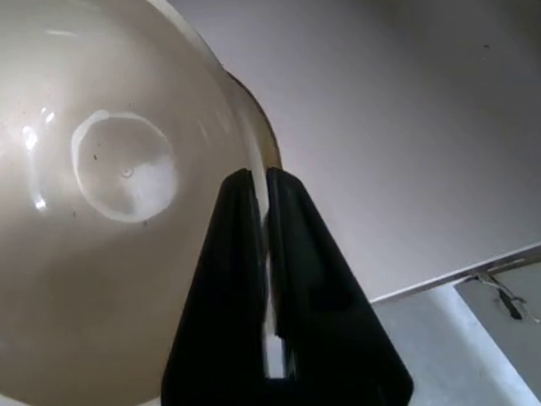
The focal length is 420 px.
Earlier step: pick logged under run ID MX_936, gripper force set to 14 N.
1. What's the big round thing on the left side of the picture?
a bowl
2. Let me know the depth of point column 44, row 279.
160 mm
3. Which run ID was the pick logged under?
MX_936
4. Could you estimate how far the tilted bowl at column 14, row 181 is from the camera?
162 mm
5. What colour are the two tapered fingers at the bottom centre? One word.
Black
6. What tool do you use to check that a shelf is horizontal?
a spirit level
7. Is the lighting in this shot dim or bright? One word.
Dim
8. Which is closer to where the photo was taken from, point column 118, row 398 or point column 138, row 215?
Point column 118, row 398
